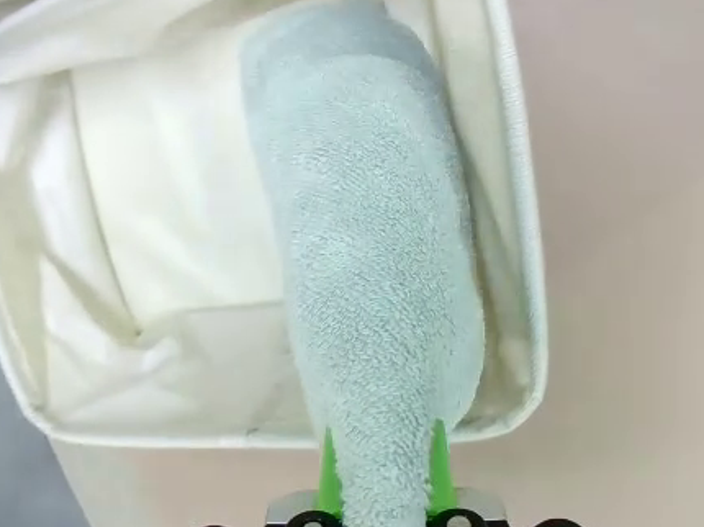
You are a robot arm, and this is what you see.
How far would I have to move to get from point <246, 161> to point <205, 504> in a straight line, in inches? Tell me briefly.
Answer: Straight-line distance, point <246, 161> to point <205, 504>: 11.4 in.
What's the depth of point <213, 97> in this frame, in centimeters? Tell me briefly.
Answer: Point <213, 97> sits 33.9 cm from the camera.
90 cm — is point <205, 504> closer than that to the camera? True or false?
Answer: true
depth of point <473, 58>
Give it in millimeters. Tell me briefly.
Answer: Point <473, 58> lies at roughly 205 mm from the camera.
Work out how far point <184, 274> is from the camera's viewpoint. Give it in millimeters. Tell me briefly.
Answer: From the lens, point <184, 274> is about 379 mm away.
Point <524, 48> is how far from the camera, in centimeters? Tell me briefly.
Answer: Point <524, 48> sits 30.7 cm from the camera.
